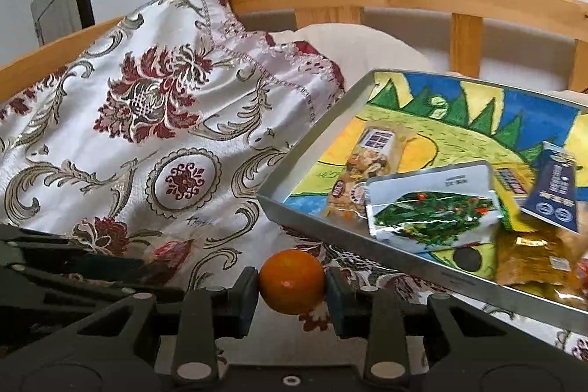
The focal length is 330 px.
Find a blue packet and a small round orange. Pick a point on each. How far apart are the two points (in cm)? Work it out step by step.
Blue packet: pixel (553, 188), depth: about 18.8 cm
Small round orange: pixel (291, 278), depth: about 13.2 cm
Difference in the image plane: about 19.9 cm
Depth difference = 18.8 - 13.2 = 5.6 cm
Total distance = sqrt(difference in the image plane^2 + depth difference^2) = sqrt(19.9^2 + 5.6^2) = 20.7 cm
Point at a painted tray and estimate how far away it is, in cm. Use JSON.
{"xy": [443, 276], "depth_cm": 19.9}
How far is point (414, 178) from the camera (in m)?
0.22
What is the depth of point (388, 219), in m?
0.23
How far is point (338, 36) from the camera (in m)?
0.45
